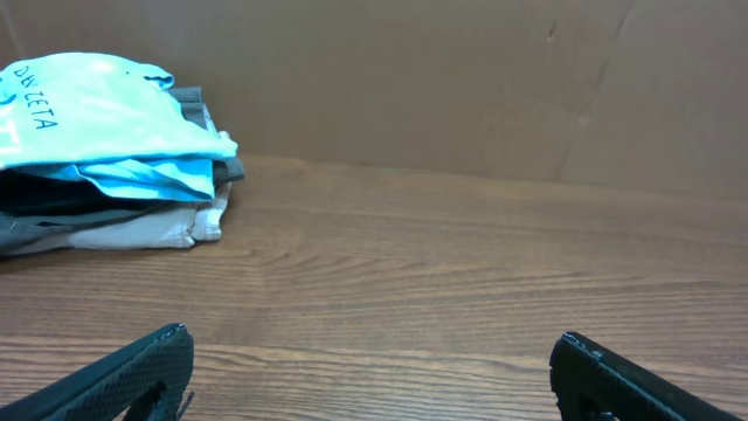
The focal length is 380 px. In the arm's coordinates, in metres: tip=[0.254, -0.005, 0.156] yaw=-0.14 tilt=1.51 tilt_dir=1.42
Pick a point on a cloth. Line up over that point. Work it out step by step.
Cloth: pixel (95, 128)
Going straight down, the gripper lands: below the picture
Error right in the picture ≈ -0.235 m
Error up in the picture ≈ 0.246 m
Picture right, in the arm's axes = (cos(yaw), sin(yaw)) = (cos(-0.14), sin(-0.14)) = (0.990, -0.140)
Picture up, in the arm's axes = (-sin(yaw), cos(yaw)) = (0.140, 0.990)
Move = error right * picture right + error up * picture up = -0.235 * (0.990, -0.140) + 0.246 * (0.140, 0.990) = (-0.198, 0.276) m
Target = tip + move = (0.254, -0.005) + (-0.198, 0.276) = (0.056, 0.271) m
Length of the move = sqrt((-0.198)^2 + 0.276^2) = 0.340 m
Lined up already (within 0.02 m)? 0.340 >= 0.02, so no
